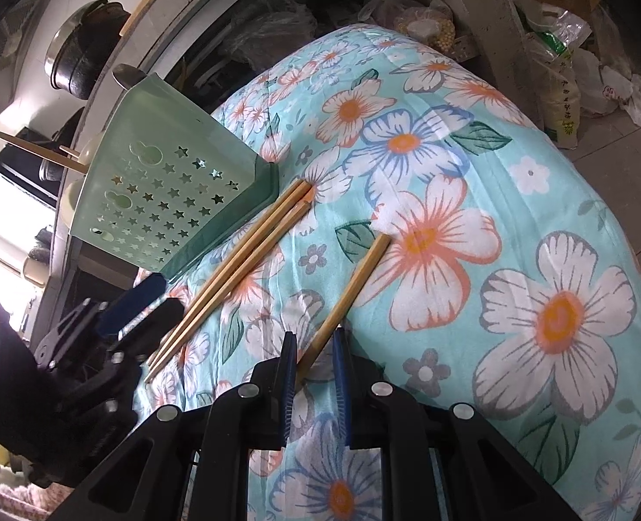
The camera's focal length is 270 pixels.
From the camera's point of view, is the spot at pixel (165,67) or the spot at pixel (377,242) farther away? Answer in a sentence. Of the spot at pixel (377,242) and the spot at pixel (165,67), the one with the larger depth is the spot at pixel (165,67).
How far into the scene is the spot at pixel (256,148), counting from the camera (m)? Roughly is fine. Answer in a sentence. The picture puts the spot at pixel (256,148) at a depth of 0.26 metres.
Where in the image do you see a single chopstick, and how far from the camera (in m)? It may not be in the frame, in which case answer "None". (351,287), 0.12 metres
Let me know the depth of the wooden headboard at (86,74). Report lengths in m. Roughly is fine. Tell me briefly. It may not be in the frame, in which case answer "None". None
